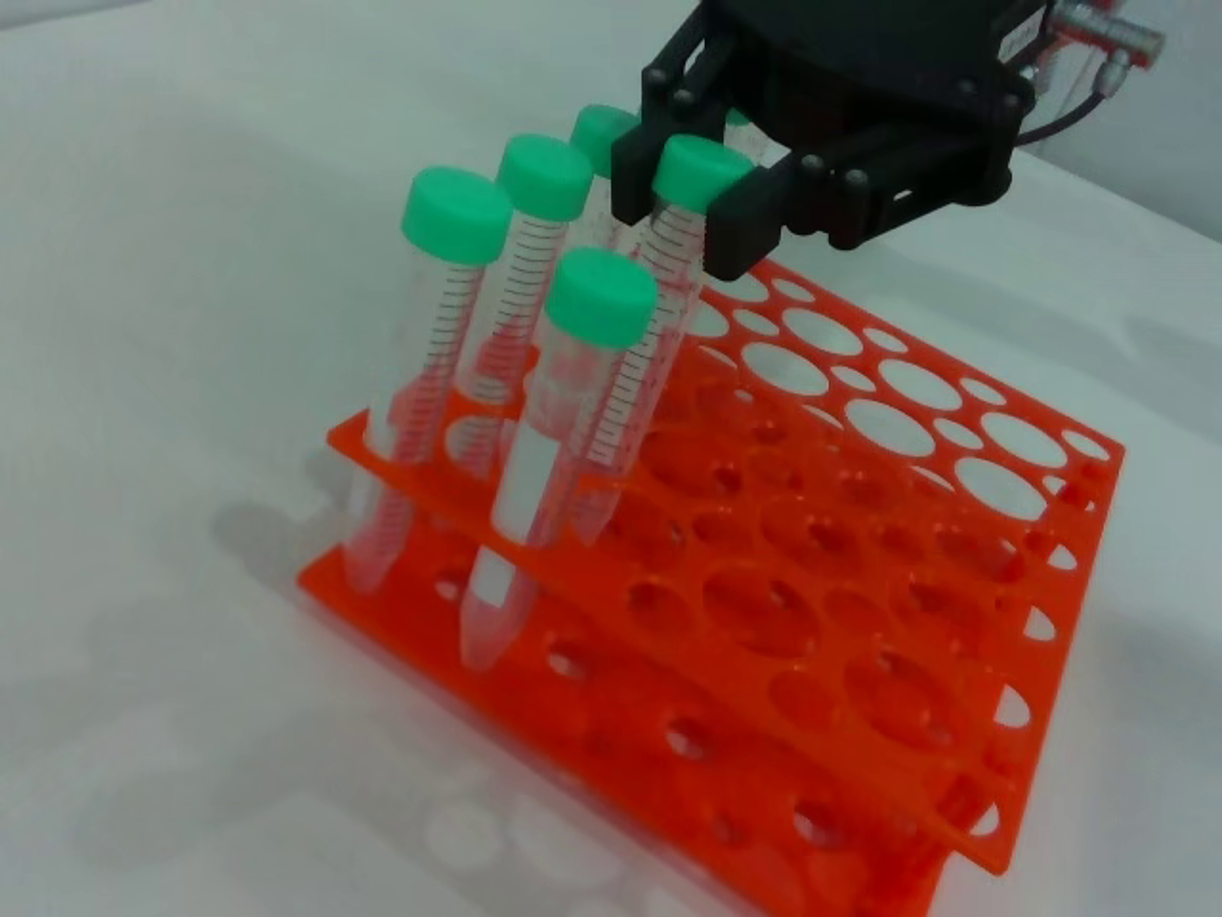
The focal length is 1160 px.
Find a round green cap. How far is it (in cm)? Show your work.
Position in the image: (545, 176)
Edges: (500, 164), (588, 190)
Size in pixels = √((588 − 500)² + (190 − 164)²) = 92 px
Physical size ≈ 2.0 cm
Depth = focal length × physical size / size in pixels = 1160 × 2.0 / 92 = 25.2 cm
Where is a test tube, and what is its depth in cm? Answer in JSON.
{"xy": [600, 304], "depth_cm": 21.1}
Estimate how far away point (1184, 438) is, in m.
0.54
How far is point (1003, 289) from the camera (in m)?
0.61
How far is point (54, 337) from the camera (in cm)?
33.4
